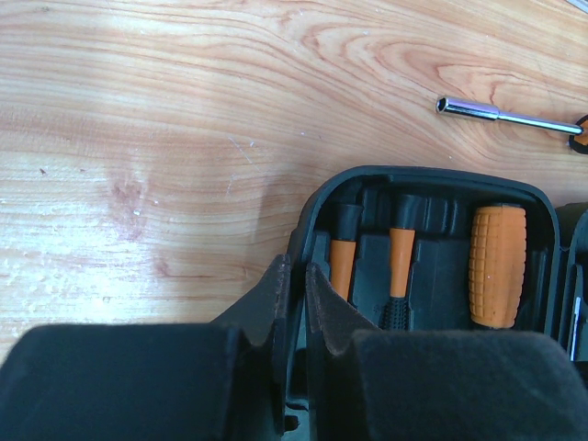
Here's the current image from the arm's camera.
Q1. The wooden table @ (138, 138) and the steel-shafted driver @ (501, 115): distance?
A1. 191 mm

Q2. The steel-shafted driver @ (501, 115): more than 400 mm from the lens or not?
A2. no

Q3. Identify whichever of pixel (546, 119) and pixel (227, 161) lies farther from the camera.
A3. pixel (546, 119)

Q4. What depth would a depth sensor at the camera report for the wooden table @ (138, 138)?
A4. 151 mm

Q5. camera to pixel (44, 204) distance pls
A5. 142 mm

